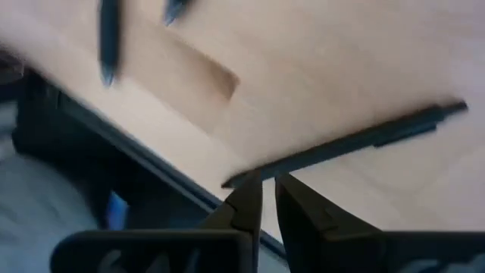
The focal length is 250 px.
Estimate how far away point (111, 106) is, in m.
0.196
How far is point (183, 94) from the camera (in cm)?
16.8
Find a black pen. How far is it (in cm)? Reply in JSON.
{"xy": [110, 65], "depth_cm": 17.3}
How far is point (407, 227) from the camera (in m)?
0.149
